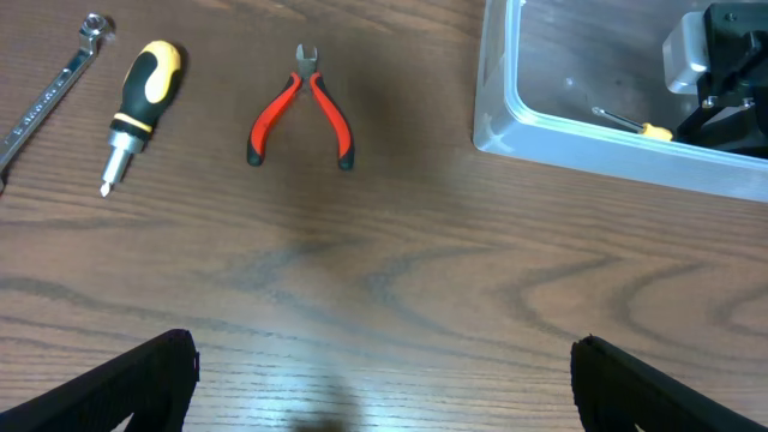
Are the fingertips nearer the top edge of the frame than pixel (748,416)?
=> Yes.
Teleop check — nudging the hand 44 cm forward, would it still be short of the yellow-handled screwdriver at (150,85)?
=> No.
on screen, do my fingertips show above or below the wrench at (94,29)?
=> The fingertips appear below the wrench at (94,29) in the image.
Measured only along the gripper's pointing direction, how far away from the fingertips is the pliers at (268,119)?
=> 23.5 cm from the fingertips.
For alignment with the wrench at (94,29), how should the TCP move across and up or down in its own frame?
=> Aligning the claw with the wrench at (94,29) in the gripper frame takes 22.3 cm to the left and 7.1 cm up.
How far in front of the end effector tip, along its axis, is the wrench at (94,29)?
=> 25.5 cm from the fingertips.
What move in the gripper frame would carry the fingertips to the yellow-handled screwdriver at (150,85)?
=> The gripper should go 16.8 cm to the left, 3.5 cm up and 21.7 cm forward.
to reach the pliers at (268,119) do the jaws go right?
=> No.
